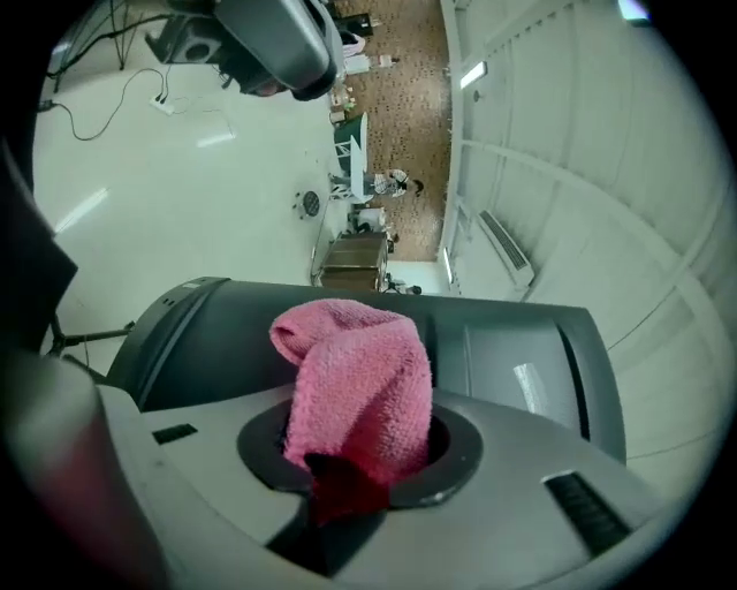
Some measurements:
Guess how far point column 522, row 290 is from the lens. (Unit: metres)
1.52m
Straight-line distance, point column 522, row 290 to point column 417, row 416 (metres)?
2.20m
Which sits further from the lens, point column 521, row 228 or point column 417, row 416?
point column 521, row 228
